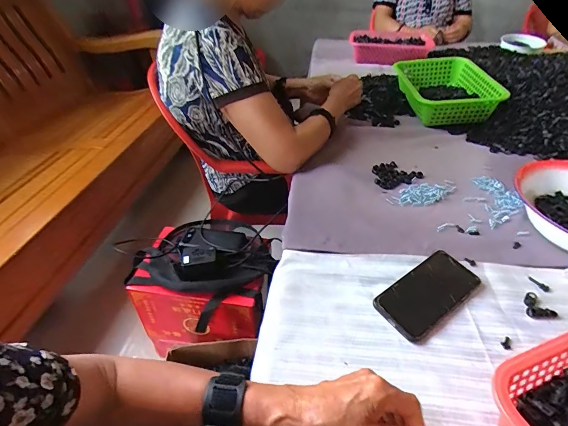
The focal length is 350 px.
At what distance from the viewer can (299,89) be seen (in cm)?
98.1

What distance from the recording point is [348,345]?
1.427 feet

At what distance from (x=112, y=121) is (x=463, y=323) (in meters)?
1.170

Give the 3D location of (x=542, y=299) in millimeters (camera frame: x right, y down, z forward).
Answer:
(360, 120, 476)

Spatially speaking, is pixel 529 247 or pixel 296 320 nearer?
pixel 296 320

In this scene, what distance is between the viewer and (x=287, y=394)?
1.017 feet

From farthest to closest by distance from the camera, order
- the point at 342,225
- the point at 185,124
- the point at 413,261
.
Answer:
the point at 185,124
the point at 342,225
the point at 413,261

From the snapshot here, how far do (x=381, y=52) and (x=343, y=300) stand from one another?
102.2 cm

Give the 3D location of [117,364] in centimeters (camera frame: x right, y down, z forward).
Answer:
(-15.6, 14.1, 32.4)

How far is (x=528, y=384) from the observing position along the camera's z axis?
35.1 cm

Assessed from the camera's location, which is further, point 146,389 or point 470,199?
point 470,199

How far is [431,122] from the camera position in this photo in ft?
2.799

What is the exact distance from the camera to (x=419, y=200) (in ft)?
2.122

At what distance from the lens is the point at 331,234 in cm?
57.5

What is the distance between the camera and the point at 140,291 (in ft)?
2.445

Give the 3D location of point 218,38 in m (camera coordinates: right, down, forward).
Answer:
(-0.122, -0.328, 0.650)

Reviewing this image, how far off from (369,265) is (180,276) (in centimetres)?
40.3

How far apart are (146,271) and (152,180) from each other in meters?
0.515

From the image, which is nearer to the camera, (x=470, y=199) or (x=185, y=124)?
(x=470, y=199)

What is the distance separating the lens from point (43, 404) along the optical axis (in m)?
0.234

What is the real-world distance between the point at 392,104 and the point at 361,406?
850 mm

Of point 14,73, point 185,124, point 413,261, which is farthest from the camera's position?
point 14,73

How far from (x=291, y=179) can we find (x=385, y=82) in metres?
0.498
